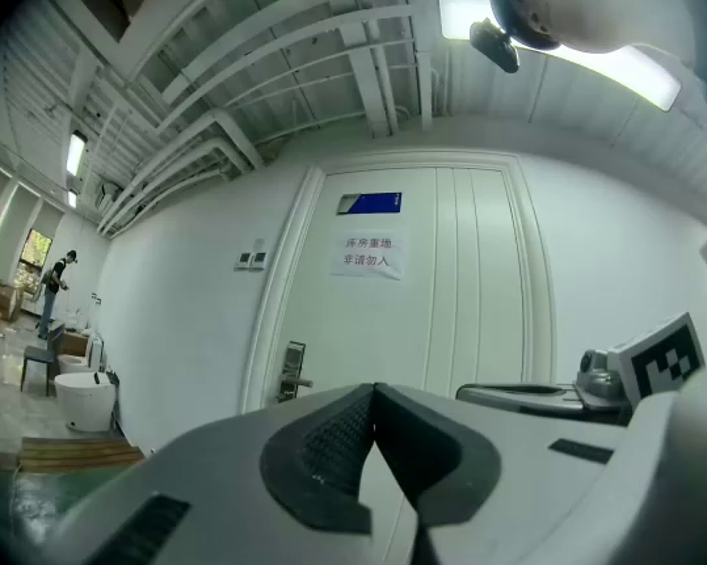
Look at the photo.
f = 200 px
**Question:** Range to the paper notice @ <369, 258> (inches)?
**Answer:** 29.4 inches.

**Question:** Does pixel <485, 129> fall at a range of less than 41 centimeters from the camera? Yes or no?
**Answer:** No.

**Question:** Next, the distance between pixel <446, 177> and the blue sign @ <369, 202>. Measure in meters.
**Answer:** 0.373 meters.

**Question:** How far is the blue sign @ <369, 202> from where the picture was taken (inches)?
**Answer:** 33.3 inches.

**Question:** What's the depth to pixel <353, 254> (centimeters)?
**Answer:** 77.4 centimeters.

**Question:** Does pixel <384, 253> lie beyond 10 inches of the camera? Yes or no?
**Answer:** Yes.

